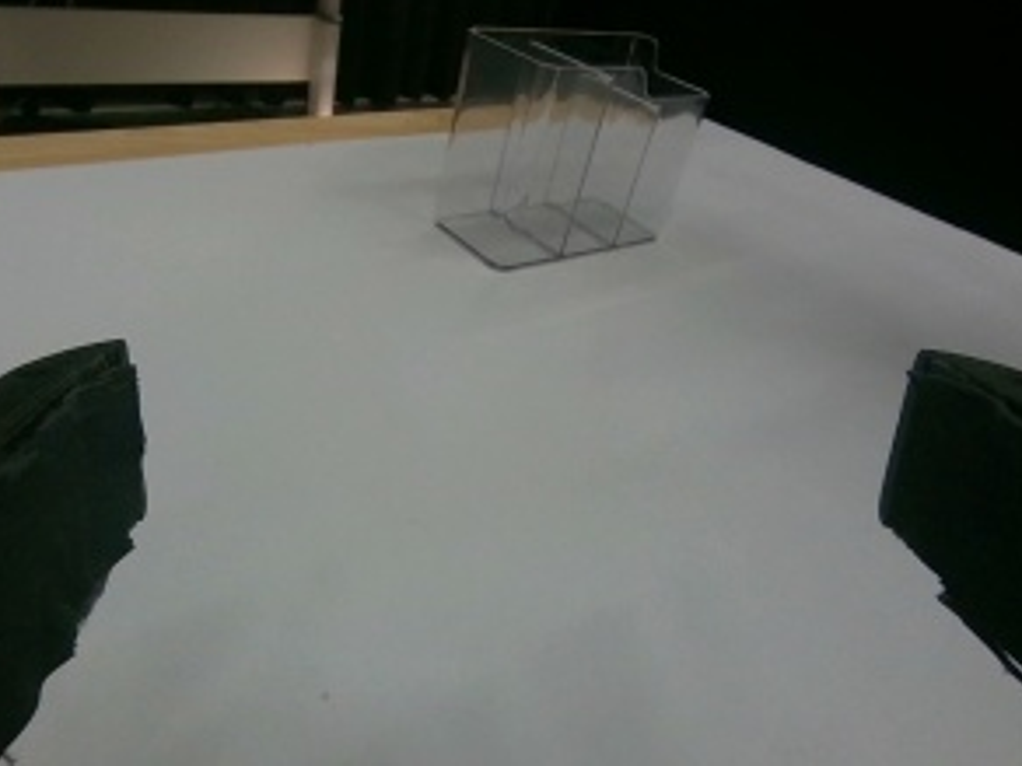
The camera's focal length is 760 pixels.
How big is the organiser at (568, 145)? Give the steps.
Actual span ≈ 12.7 cm
Edges: (552, 260), (594, 33)
Span in pixels = √((594 − 552)² + (260 − 33)²) = 231 px
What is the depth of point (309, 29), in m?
1.793
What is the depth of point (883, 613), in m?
0.235
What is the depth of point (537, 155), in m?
0.352
